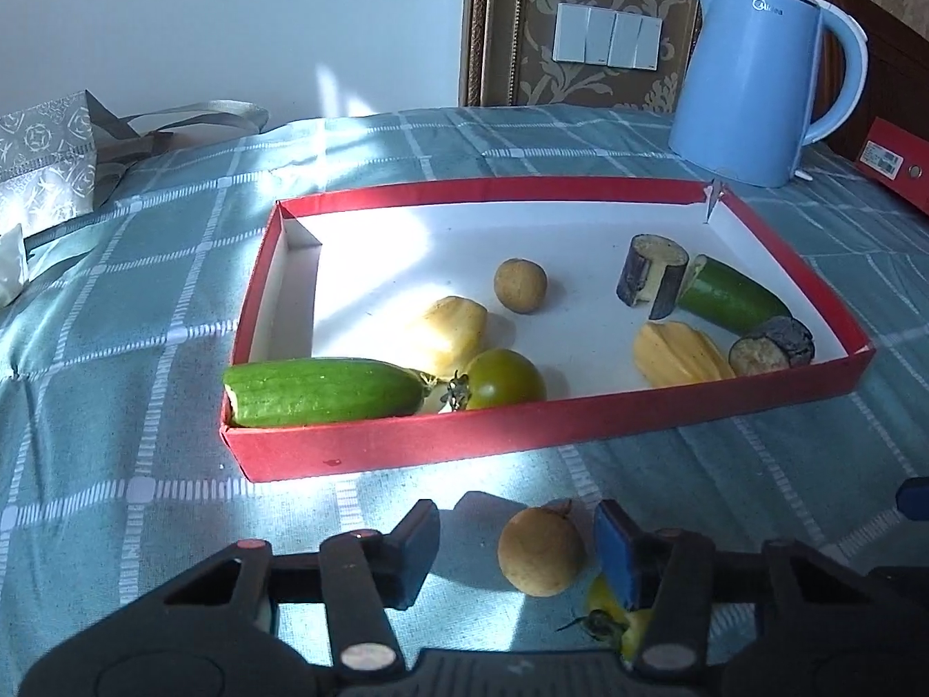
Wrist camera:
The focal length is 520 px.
Prompt: Which has the lower depth value, the blue kettle at (744,123) or the red box at (901,160)?
Response: Should be the blue kettle.

Prompt: For a 5 cm opening, is the small brown round fruit at (518,281) narrow enough?
Response: Yes.

Prompt: If I'm looking through this camera, how far away is the cucumber at (296,390) in cm?
Response: Roughly 17.4 cm.

Prompt: What's the depth of the small brown round fruit at (518,281) in this frame in cm?
Response: Somewhere near 25.2 cm.

